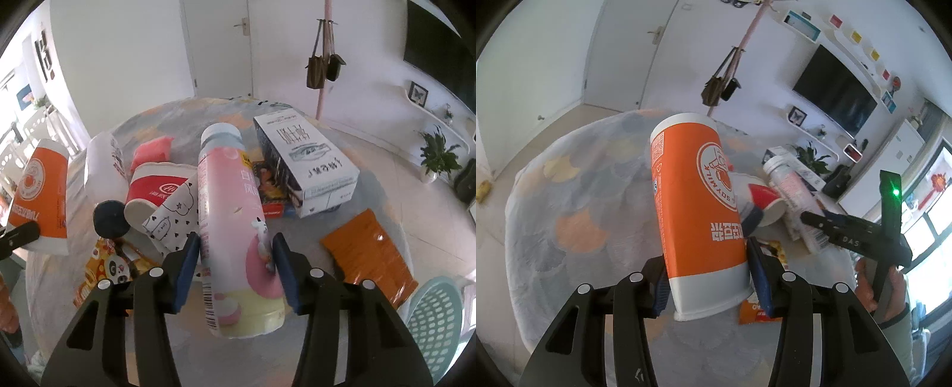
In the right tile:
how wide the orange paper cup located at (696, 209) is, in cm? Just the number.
5
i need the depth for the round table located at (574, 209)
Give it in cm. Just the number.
15
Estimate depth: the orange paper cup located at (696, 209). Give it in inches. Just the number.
4
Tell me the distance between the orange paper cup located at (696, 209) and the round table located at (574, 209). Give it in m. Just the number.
0.15
